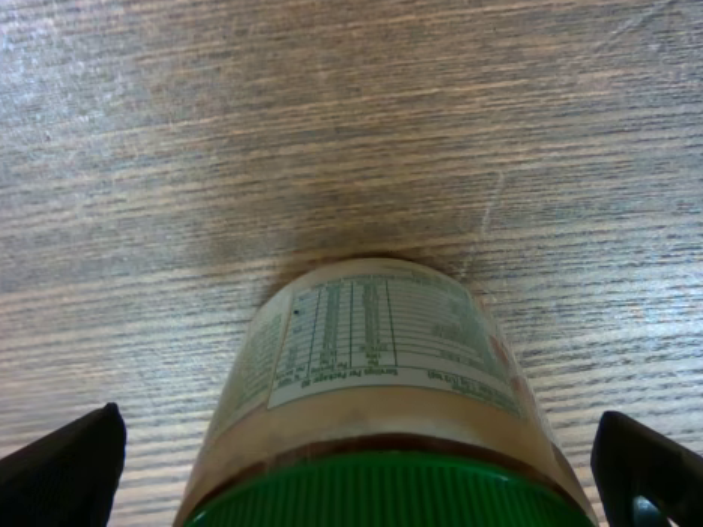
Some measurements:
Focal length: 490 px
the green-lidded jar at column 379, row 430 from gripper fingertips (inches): 1
